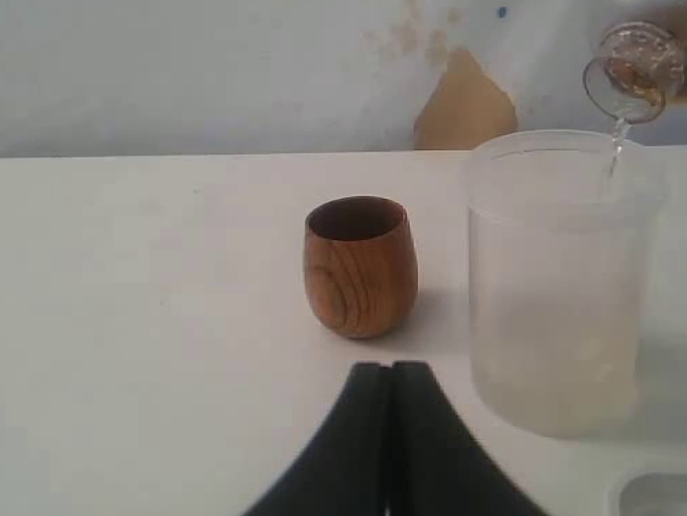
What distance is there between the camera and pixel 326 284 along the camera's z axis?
0.42m

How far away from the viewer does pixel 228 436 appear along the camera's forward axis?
1.289ft

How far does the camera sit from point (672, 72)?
0.23 meters

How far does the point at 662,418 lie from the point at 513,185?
15.7 cm

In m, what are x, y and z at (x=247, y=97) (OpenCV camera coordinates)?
(-0.102, -0.172, 0.724)

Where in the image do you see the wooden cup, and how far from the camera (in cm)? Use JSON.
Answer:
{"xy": [360, 264], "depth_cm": 40.4}

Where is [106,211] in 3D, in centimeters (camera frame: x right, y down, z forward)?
(-21.6, -4.3, 63.5)

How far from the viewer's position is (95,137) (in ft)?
2.55

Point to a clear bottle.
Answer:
(636, 57)

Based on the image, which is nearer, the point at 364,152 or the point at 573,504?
the point at 573,504

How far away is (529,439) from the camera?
0.37 metres

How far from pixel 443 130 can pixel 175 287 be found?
346 millimetres

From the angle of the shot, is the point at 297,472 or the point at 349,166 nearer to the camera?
the point at 297,472

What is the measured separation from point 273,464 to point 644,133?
1.744 feet

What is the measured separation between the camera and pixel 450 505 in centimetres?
7.4

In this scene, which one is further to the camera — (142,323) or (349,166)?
(349,166)

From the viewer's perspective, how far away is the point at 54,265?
0.56m

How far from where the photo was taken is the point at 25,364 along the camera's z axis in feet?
1.50

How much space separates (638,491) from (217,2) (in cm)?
55.6
